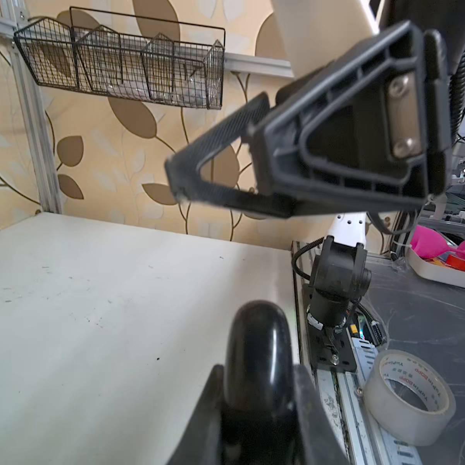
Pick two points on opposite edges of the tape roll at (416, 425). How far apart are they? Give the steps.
Physical size ~ 10.3 cm
Edge pixels: (385, 428), (429, 365)
Size in the image = sqrt((429 - 385)**2 + (428 - 365)**2) = 77 px
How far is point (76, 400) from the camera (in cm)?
30.9
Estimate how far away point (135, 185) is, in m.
0.750
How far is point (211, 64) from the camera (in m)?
0.563
